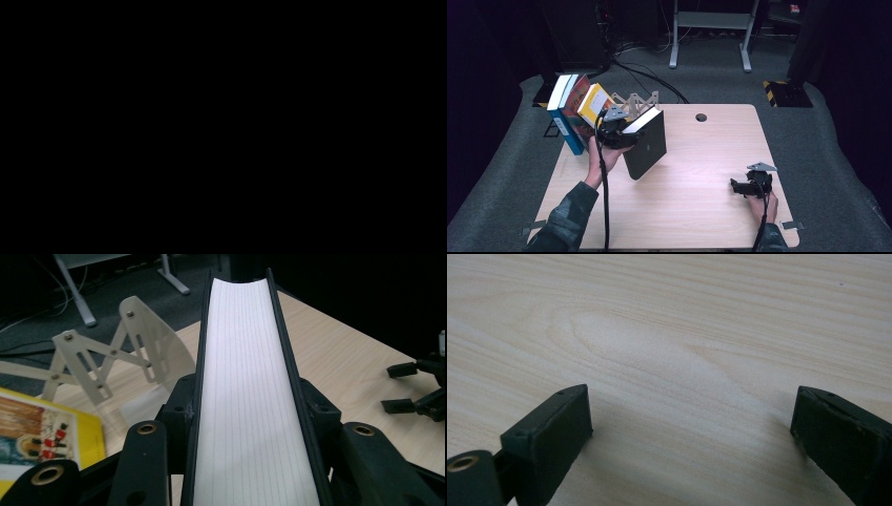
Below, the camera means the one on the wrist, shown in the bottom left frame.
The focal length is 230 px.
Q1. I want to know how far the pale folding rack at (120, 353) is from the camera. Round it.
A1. 32 centimeters

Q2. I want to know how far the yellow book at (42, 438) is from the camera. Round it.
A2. 25 centimeters

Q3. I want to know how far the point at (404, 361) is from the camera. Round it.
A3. 45 centimeters

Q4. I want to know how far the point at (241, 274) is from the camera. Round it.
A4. 154 centimeters

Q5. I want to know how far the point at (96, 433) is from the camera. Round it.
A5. 33 centimeters

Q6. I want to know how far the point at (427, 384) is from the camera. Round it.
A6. 41 centimeters

